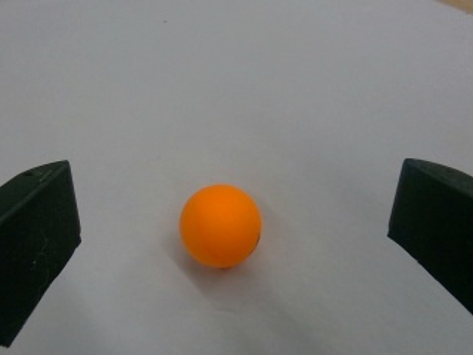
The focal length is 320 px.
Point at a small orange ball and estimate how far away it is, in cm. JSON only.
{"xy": [219, 225], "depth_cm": 14.4}
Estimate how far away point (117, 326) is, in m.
0.152
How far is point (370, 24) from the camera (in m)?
0.285
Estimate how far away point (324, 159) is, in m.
0.205
